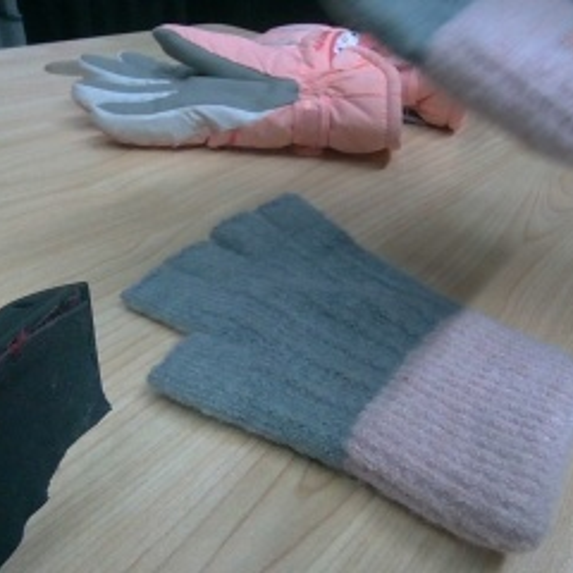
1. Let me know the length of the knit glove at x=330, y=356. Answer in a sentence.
The span of the knit glove at x=330, y=356 along its longest direction is 15.2 cm.
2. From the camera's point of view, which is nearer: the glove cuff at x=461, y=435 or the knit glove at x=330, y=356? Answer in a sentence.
The nearer to the camera, of the glove cuff at x=461, y=435 and the knit glove at x=330, y=356, is the glove cuff.
